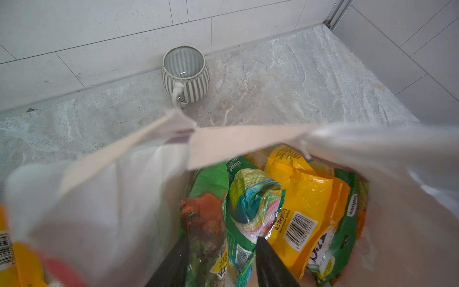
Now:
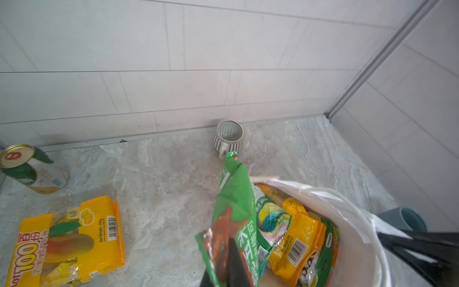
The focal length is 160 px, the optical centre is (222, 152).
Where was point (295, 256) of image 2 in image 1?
[298, 236]
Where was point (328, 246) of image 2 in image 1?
[350, 215]
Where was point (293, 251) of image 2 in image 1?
[293, 230]
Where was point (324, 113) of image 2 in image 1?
[324, 22]
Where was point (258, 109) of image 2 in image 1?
[230, 27]
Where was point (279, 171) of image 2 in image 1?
[267, 113]
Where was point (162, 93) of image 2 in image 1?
[47, 11]
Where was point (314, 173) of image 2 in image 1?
[314, 105]
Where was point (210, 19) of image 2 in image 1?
out of view
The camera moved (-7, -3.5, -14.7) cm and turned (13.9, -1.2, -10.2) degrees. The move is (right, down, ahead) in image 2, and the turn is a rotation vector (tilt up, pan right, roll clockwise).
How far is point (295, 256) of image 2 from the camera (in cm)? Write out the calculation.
Match in image 1: (298, 236)
Lens distortion: small, but non-square pixels can throw off triangulation
Estimated depth ~ 30.1 cm
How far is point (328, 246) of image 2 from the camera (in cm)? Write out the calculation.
Match in image 1: (350, 215)
Lens distortion: small, but non-square pixels can throw off triangulation
Estimated depth ~ 28.8 cm
